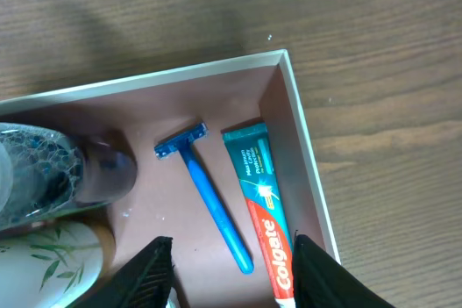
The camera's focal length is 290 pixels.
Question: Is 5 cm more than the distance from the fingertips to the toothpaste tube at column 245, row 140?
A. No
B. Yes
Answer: A.

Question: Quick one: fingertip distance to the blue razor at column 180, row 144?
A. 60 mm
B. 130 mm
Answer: B.

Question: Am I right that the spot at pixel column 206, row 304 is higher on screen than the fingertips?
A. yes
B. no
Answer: B.

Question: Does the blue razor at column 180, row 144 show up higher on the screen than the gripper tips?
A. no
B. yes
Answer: B.

